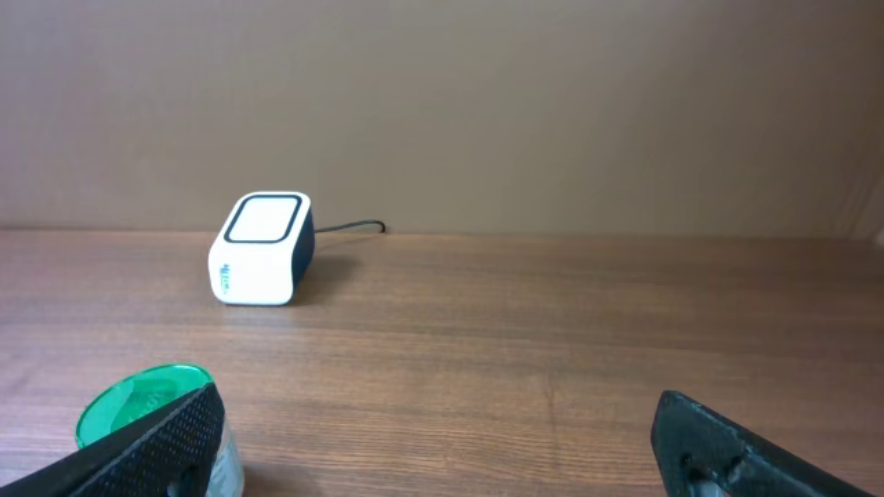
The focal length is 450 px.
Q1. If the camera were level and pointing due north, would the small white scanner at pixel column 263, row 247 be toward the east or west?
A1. West.

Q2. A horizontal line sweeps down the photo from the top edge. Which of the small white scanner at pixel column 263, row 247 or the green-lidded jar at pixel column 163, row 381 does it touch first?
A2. The small white scanner.

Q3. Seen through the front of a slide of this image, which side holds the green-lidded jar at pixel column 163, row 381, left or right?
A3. Left.

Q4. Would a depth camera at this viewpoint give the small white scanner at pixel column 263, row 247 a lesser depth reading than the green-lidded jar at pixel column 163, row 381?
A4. No.

